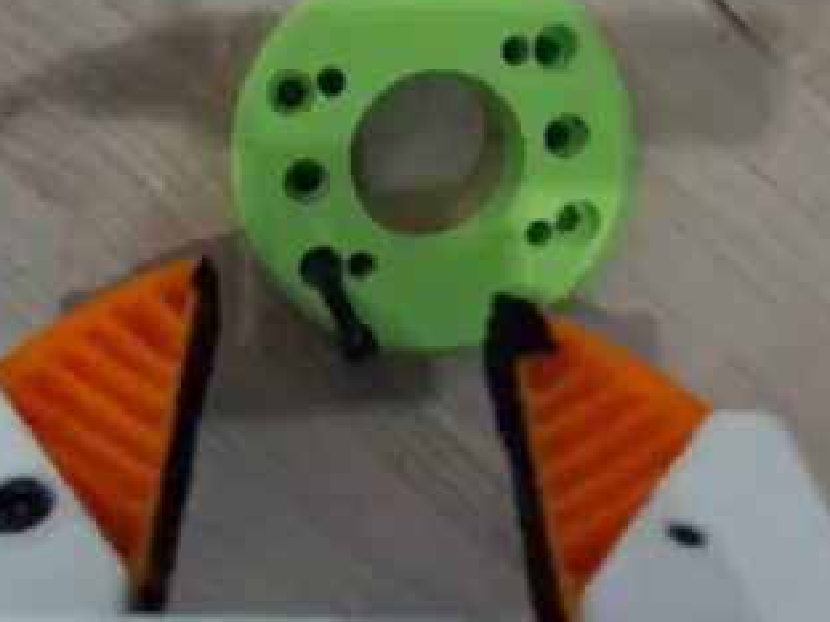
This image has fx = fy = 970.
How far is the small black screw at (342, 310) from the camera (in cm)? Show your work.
Actual span ≈ 2.8 cm
Opposite edges: (312, 248), (366, 358)
Span in the image = sqrt((366 - 312)^2 + (358 - 248)^2) = 123 px
Distance from the camera = focal length * actual span / span in the image = 970 * 2.8 / 123 = 22.1 cm
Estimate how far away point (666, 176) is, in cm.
23.3
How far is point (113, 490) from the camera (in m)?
0.132
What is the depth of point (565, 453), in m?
0.146
